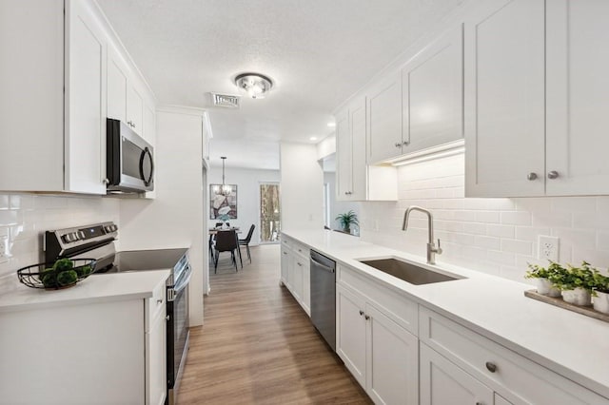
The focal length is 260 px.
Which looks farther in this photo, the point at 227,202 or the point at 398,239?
the point at 227,202

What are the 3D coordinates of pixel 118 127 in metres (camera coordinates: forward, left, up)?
(1.55, 1.11, 0.44)

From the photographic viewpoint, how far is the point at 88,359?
1.25 metres

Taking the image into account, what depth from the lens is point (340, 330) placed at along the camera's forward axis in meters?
2.08

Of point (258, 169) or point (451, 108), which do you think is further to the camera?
point (258, 169)

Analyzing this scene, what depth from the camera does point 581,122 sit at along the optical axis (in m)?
0.93

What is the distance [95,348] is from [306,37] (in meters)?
2.04

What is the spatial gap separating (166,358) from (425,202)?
2.14 meters

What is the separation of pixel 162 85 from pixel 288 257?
2.49m

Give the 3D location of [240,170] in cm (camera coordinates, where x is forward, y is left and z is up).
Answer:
(786, 193, 96)

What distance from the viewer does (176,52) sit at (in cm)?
180

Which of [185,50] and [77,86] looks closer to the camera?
[77,86]

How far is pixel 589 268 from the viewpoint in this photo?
1105 millimetres

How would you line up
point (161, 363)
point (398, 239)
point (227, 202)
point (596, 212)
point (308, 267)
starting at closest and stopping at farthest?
1. point (596, 212)
2. point (161, 363)
3. point (398, 239)
4. point (308, 267)
5. point (227, 202)

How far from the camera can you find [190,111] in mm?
2830

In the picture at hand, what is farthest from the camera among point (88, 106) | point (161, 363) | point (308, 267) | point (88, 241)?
point (308, 267)

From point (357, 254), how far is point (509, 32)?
1641 mm

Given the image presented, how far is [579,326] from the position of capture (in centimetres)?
91

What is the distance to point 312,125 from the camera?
3.40 m

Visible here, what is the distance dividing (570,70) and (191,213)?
293 centimetres

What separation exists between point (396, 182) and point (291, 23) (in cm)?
153

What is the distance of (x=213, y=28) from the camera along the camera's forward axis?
1550 millimetres

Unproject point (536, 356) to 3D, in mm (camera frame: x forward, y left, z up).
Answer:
(762, -676, -451)
